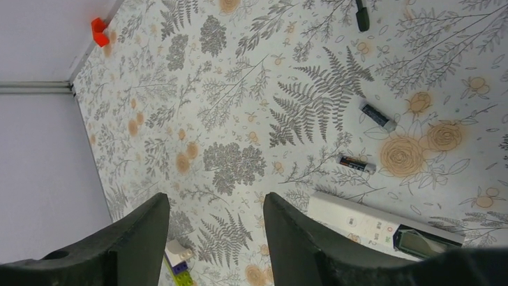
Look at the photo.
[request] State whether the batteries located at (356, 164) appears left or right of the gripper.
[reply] right
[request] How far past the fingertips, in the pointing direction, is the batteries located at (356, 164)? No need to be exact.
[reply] about 13 cm
